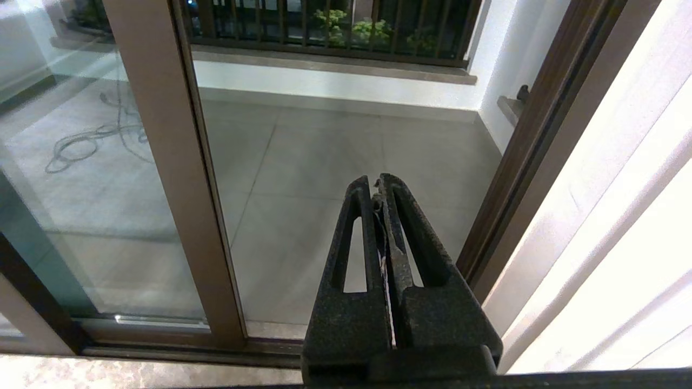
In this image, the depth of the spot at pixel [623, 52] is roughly 15.9 in.
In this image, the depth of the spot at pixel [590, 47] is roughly 17.5 in.
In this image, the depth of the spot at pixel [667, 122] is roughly 14.9 in.
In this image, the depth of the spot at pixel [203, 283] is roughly 33.4 in.
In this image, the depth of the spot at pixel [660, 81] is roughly 14.9 in.
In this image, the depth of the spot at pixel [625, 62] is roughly 16.2 in.
